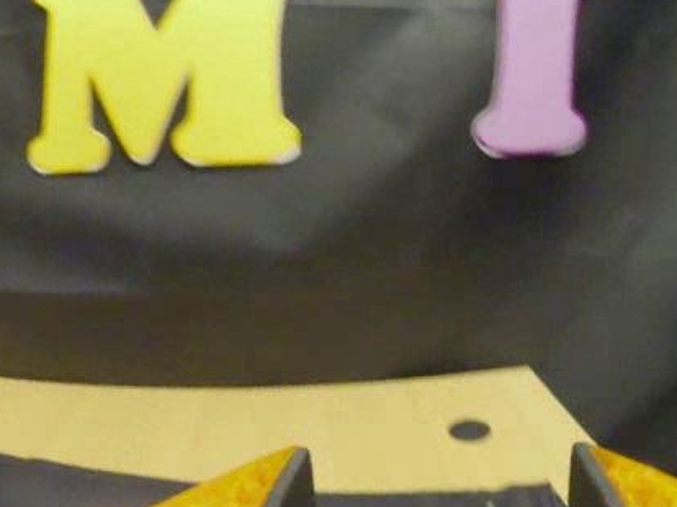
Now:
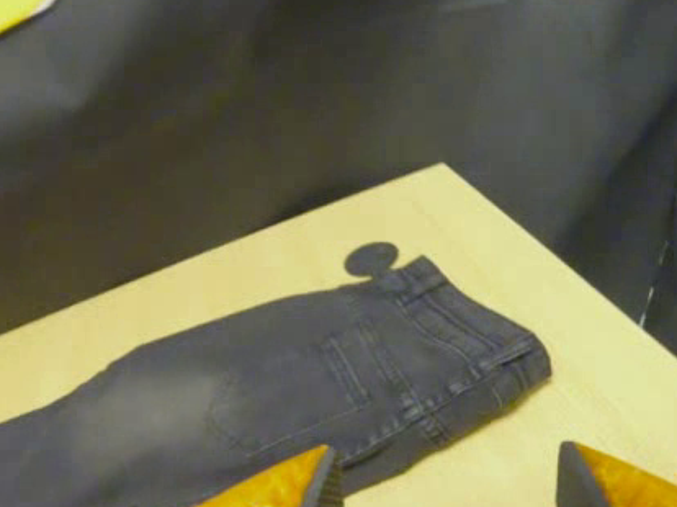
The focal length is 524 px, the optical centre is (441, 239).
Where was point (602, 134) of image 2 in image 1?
[654, 363]
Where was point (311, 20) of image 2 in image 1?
[479, 241]
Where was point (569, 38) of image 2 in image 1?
[654, 288]
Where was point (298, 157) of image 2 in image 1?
[430, 336]
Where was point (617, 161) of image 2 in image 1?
[659, 384]
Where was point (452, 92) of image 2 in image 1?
[557, 314]
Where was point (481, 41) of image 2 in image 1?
[590, 281]
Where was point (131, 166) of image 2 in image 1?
[304, 308]
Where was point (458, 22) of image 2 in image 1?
[580, 264]
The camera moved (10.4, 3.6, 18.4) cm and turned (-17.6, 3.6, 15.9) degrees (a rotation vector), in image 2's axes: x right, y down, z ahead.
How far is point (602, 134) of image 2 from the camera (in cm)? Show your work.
Same point in image 1: (654, 363)
Lens distortion: too large to triangulate
Depth by eye ≈ 63.2 cm
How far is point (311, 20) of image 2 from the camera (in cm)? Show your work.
Same point in image 1: (479, 241)
Lens distortion: too large to triangulate
Depth by eye ≈ 46.1 cm
